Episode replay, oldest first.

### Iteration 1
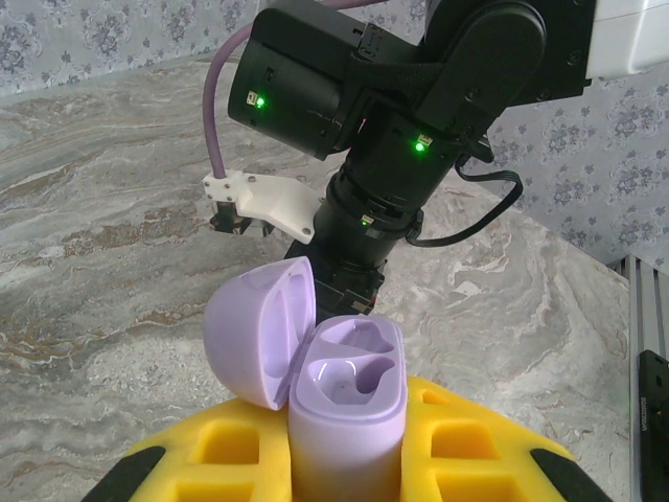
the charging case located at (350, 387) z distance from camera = 78mm
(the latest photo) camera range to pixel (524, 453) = 62mm

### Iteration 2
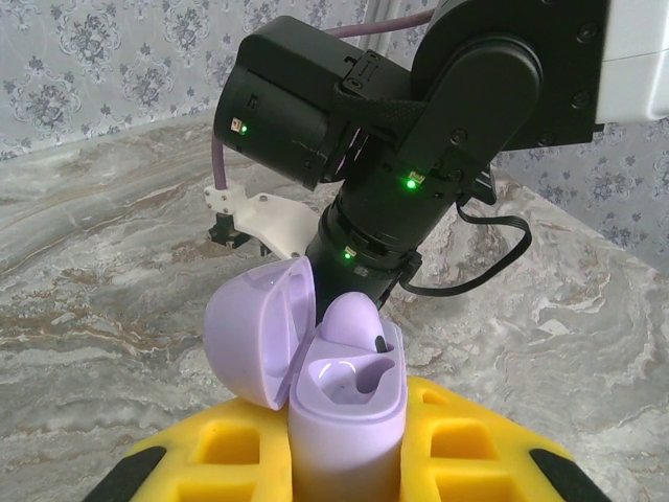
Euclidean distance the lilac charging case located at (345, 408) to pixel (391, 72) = 178mm

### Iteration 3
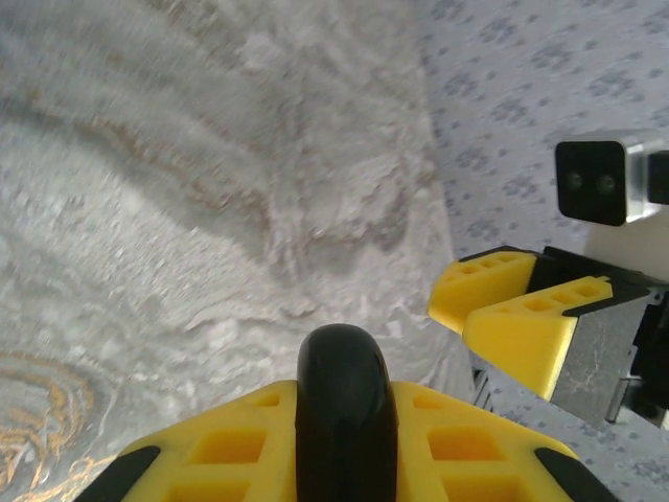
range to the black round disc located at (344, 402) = 77mm

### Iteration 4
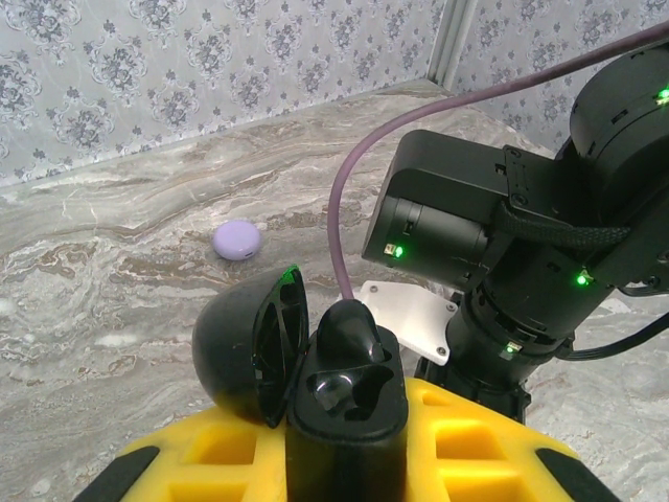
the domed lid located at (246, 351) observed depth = 67mm

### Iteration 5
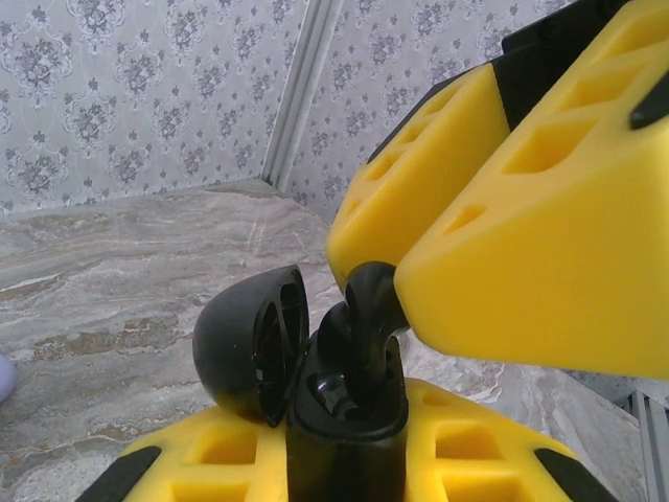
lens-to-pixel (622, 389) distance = 619mm
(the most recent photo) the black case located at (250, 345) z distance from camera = 60mm

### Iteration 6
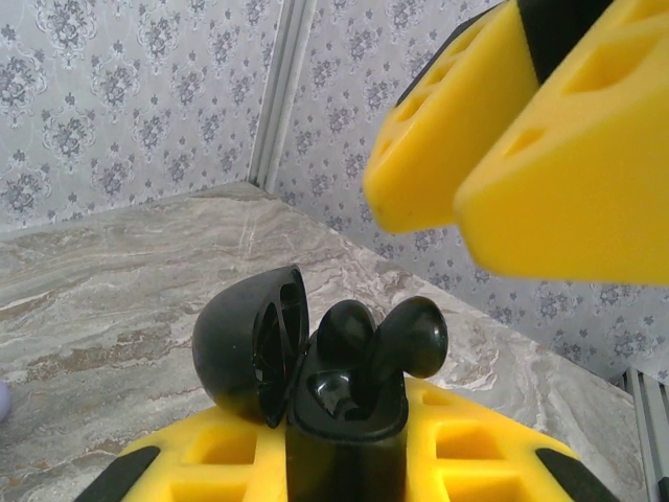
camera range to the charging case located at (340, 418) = 67mm
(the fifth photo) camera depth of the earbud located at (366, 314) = 71mm
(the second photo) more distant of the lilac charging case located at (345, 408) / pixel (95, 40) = Pixel (95, 40)
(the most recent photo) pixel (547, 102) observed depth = 60mm
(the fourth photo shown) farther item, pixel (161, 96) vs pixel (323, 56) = Pixel (323, 56)
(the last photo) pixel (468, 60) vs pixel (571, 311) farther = Pixel (571, 311)
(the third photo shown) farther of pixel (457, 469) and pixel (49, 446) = Pixel (49, 446)
